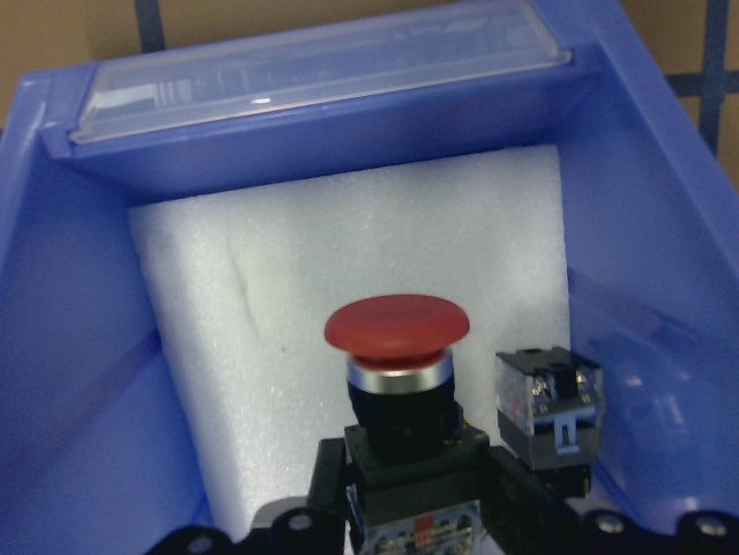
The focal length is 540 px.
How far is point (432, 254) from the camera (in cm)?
21.3
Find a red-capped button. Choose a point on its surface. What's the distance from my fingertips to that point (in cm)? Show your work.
Where the fingertips would meet: pixel (414, 471), depth ≈ 16.0 cm
Red-capped button: pixel (390, 328), depth ≈ 14.1 cm
Ahead = object depth − fingertip depth = 14.1 − 16.0 = -1.9 cm
Right of the fingertips ≈ -0.8 cm
Down from the fingertips ≈ -4.4 cm
Total distance = √(ahead² + right² + down²) = √((-1.9)² + (-0.8)² + (-4.4)²) = 4.9 cm
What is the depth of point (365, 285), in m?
0.21
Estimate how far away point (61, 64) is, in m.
0.22
